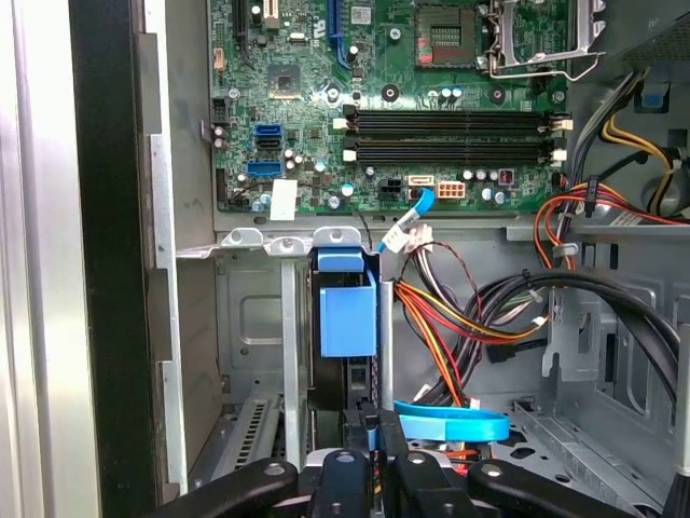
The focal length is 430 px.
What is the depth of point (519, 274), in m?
0.27
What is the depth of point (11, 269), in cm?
30.3
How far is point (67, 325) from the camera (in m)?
0.31
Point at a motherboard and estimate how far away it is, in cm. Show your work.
Location: (368, 101)
Endpoints: (211, 106), (564, 106)
Size in the image = 564 - 211 = 353 px
Physical size: about 24.3 cm
Distance from the camera = focal length * physical size / size in the image = 430 * 24.3 / 353 = 29.6 cm
